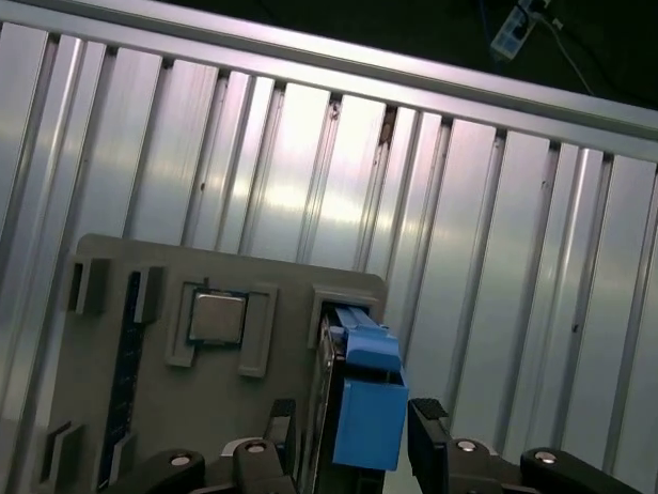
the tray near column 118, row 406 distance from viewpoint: 10.2 inches
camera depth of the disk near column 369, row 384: 5.2 inches
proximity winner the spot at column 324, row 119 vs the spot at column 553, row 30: The spot at column 324, row 119
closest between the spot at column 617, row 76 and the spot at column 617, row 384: The spot at column 617, row 384
